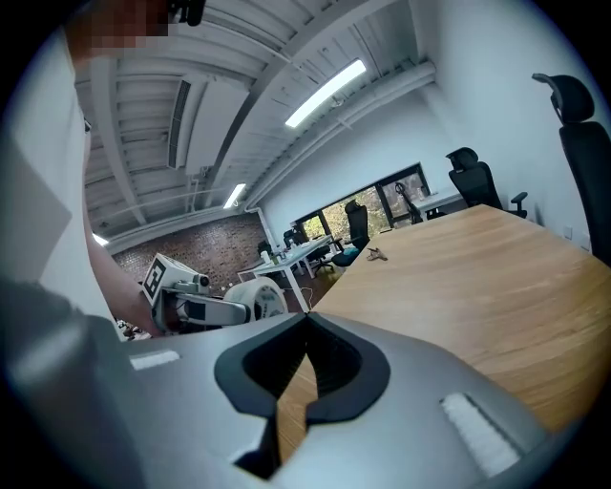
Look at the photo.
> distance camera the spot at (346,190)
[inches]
117 in
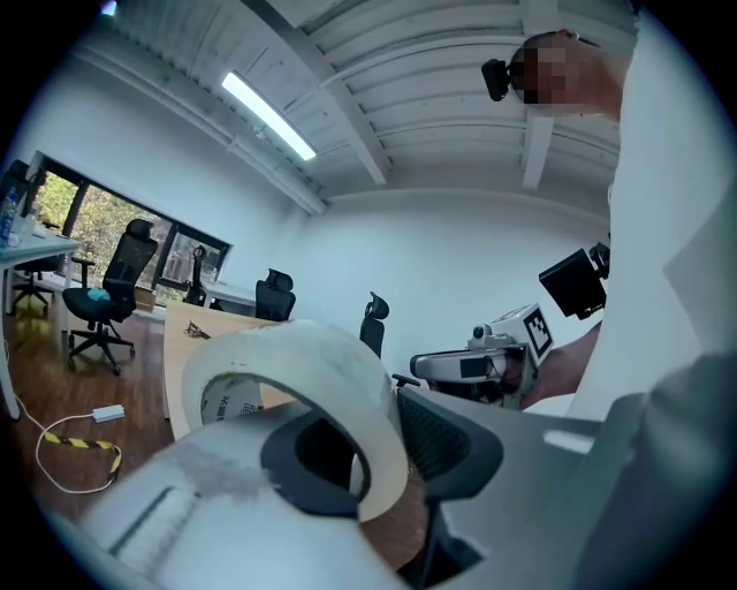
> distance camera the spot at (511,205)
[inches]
53 in
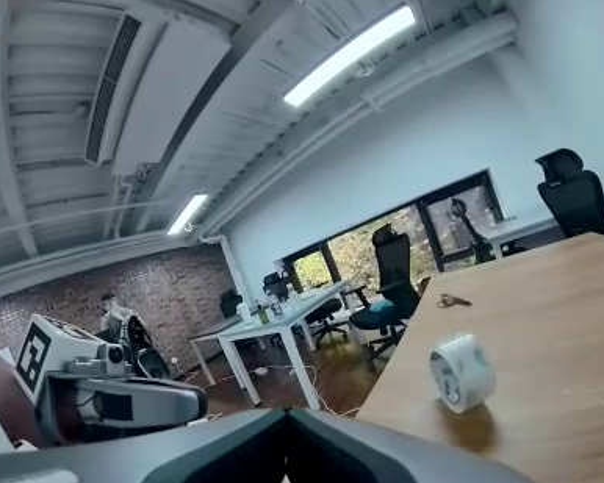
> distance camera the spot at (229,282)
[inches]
185 in
